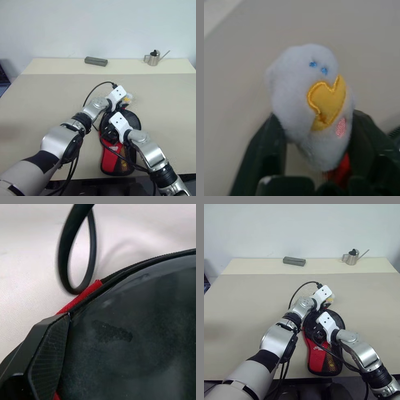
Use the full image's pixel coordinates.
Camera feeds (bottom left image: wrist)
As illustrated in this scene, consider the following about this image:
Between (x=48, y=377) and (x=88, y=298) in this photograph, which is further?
(x=88, y=298)

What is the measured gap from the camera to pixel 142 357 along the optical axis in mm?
91

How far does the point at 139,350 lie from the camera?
0.093 metres

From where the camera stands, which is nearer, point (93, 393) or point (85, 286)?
point (93, 393)

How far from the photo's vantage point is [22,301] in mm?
123

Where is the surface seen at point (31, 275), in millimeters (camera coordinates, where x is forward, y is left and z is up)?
(133, 44, 17)

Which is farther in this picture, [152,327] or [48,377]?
[152,327]

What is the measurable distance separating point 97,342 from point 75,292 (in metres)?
0.032

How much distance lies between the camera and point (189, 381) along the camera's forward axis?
0.083 meters

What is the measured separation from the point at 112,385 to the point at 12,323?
0.067 meters

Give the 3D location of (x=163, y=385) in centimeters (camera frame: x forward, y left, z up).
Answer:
(8.4, -2.9, -3.7)

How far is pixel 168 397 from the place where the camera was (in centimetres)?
8.1

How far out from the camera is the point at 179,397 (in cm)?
8.0

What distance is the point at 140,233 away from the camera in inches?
6.23

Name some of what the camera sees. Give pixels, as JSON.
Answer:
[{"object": "black cable", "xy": [78, 238]}]

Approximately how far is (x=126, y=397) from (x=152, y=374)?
0.016 meters

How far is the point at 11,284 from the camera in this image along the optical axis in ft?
0.428

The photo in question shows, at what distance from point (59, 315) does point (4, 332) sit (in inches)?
1.53
